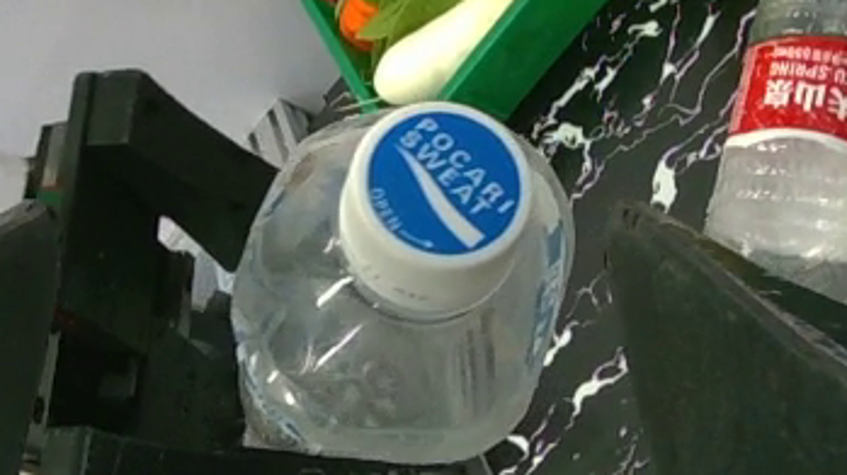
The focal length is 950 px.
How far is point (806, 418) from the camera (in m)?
0.08
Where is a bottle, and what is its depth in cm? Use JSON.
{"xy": [406, 258], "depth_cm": 14.3}
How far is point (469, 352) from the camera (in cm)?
16.6
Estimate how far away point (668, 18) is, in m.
0.55
